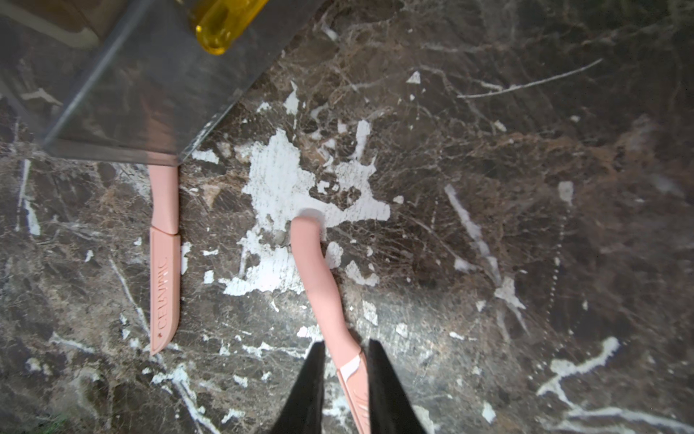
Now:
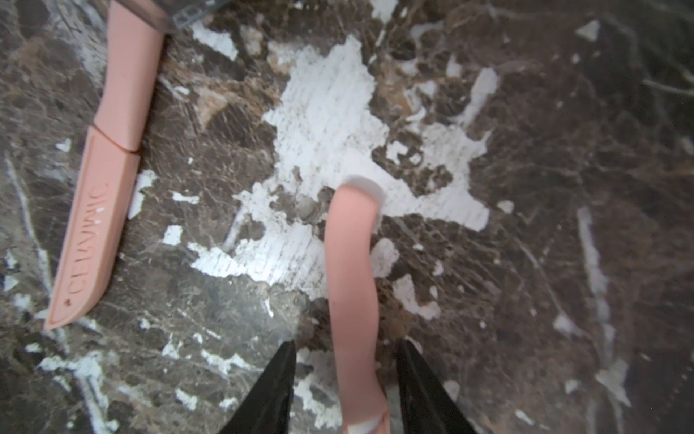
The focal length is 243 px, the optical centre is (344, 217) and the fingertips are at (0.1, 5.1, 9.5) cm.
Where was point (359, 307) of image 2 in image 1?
[325, 289]
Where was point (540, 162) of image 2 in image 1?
[410, 166]
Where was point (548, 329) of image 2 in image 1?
[451, 270]
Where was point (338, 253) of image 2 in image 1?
[303, 261]
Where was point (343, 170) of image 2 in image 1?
[295, 207]
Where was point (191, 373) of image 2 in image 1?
[240, 362]
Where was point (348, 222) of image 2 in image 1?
[303, 240]
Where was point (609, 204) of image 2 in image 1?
[463, 178]
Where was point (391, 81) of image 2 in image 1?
[308, 147]
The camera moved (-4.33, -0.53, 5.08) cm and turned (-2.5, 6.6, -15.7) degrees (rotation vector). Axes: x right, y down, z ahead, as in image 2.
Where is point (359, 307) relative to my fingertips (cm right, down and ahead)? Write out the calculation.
In image 1: (325, 289)
Lens distortion: small
Without the rotation = (325, 289) rotated by (2.5, -6.6, 15.7) degrees = (280, 267)
Shift in x = 280 − 359 = -79 px
Pixels from centre = 280 − 344 = -64 px
Depth = (focal length × move right − pixels from centre × move ahead) / shift = (243 × (-4.33) − (-64) × 5.08) / (-79) = (-1052.19 − (-325.12)) / (-79) = -727.07 / (-79) = 9.2 cm
Right of the camera ≈ 0.6 cm
Down from the camera ≈ 3.1 cm
Offset = (right, down, depth) − fingertips = (0.6, 3.1, 9.2) − (0.1, 5.1, 9.5) = (0.5, -2.0, -0.3) cm
Would the fingertips close on that exact spot? no
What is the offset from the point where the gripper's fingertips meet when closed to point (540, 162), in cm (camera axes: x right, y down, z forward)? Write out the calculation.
In image 1: (410, 166)
Lens distortion: small
Without the rotation = (410, 166) rotated by (2.5, -6.6, 15.7) degrees = (394, 172)
Shift in x = 394 − 540 = -146 px
Pixels from centre = 394 − 344 = 50 px
Depth = (focal length × move right − pixels from centre × move ahead) / shift = (243 × (-4.33) − 50 × 5.08) / (-146) = (-1052.19 − 254) / (-146) = -1306.19 / (-146) = 8.9 cm
Right of the camera = (x − centre x) × depth / focal length = (540 − 344) × 8.9 / 243 = 7.2 cm
Down from the camera = (y − centre y) × depth / focal length = (162 − 217) × 8.9 / 243 = -2.0 cm
Offset = (right, down, depth) − fingertips = (7.2, -2.0, 8.9) − (0.1, 5.1, 9.5) = (7.1, -7.1, -0.6) cm
Would the fingertips close on that exact spot? no
